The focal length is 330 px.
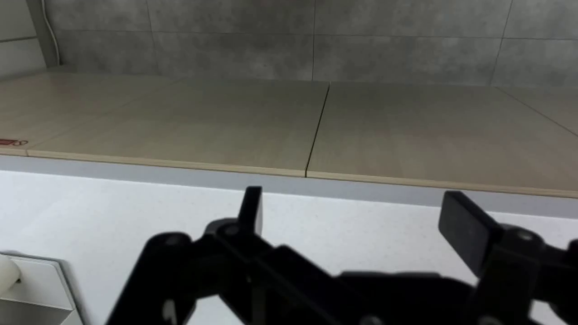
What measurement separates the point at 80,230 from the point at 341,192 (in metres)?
0.39

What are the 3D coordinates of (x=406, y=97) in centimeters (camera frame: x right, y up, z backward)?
(32.5, 17.9, -91.9)

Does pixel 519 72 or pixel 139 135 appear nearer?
pixel 139 135

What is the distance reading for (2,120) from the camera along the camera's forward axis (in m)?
0.71

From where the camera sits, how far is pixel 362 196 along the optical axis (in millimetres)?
424

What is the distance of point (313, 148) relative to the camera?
0.57 m

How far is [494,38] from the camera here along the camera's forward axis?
1080mm

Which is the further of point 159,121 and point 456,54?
point 456,54

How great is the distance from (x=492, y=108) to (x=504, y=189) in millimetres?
470

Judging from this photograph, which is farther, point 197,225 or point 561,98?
point 561,98

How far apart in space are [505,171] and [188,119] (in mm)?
599

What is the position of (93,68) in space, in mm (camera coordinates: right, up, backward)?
(-813, 391, -1394)

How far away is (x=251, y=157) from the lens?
0.54m

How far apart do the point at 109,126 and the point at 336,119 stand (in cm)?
47.0

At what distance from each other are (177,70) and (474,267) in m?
1.36

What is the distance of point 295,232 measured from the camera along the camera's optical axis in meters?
0.44

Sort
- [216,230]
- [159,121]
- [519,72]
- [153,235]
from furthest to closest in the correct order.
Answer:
[519,72] > [159,121] > [153,235] > [216,230]

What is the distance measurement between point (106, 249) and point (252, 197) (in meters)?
0.46

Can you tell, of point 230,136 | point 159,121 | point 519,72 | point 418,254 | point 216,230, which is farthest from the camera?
point 519,72

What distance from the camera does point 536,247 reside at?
0.11 metres

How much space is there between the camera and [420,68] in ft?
3.78

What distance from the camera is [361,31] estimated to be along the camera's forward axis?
113.4 centimetres

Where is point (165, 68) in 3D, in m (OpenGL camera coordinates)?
(-0.491, 0.376, -1.331)
